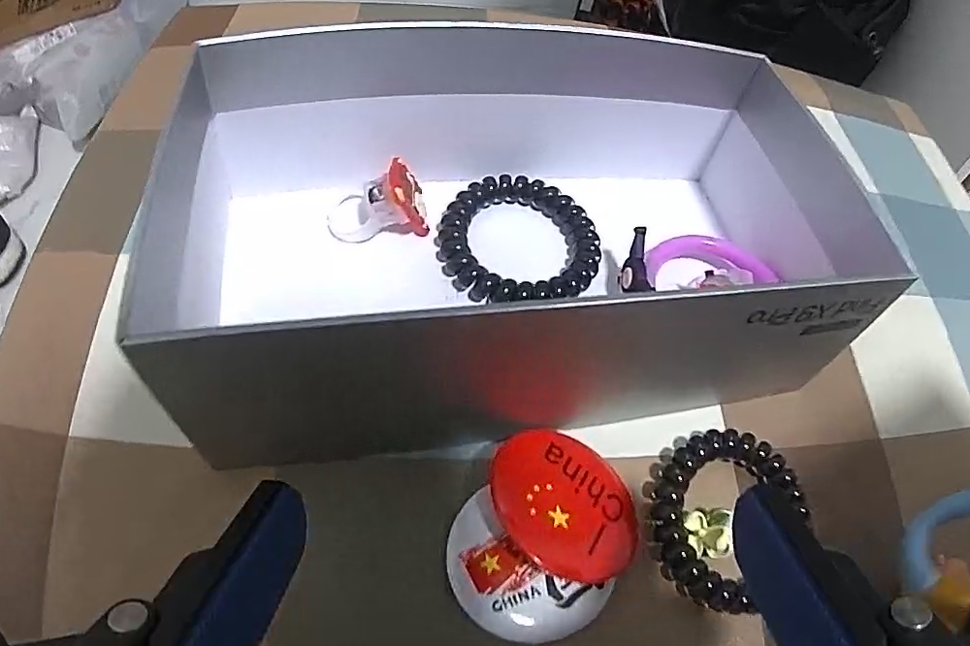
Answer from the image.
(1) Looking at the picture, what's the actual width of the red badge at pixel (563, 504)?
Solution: About 4.2cm
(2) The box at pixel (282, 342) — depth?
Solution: About 9.6cm
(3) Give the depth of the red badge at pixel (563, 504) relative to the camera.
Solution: About 13.4cm
